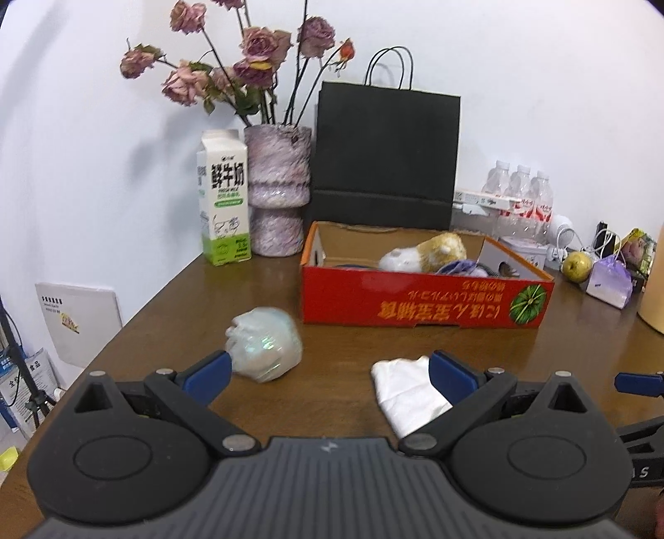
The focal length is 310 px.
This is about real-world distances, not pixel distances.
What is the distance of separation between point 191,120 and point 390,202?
45.9 centimetres

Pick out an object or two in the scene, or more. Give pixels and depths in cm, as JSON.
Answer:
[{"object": "brown desk", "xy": [340, 343], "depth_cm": 31.6}, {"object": "red box", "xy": [423, 296], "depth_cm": 32.9}]

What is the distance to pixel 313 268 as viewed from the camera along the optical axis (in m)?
0.32

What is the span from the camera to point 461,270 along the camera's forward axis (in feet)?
1.17

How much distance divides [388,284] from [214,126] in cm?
51.3

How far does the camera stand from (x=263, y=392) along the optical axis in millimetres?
241

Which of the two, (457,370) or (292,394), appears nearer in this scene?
(457,370)

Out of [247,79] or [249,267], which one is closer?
[247,79]

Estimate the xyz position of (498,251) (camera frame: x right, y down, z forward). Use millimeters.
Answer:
(289, -44, 477)

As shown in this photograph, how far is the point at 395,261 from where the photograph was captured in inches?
17.69

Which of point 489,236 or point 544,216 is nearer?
point 489,236

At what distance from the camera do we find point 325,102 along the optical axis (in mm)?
467

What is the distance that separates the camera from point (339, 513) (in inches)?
1.58

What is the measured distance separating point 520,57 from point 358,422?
0.81 m

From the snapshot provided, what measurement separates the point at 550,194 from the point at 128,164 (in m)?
1.00

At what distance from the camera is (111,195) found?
61.8cm

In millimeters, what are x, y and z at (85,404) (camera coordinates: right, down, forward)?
(-73, 38, 65)

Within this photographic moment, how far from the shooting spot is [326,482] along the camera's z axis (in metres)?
0.05
